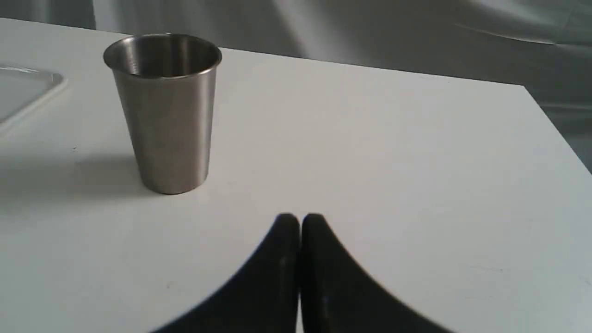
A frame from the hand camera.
The cup or the tray, which one's closer? cup
how wide the cup is (millimeters)? Digits only. 73
how long is the cup actually, not in the image
Give it in millimeters. Digits only. 137
